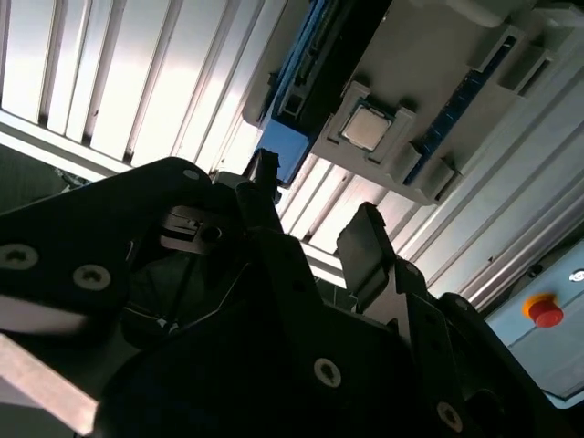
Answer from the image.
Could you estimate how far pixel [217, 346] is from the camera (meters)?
0.068m

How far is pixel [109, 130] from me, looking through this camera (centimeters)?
33.8cm

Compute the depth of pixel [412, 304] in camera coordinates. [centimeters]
9.5cm

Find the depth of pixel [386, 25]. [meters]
0.280m

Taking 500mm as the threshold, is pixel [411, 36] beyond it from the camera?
No

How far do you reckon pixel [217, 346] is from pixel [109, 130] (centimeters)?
33.0cm

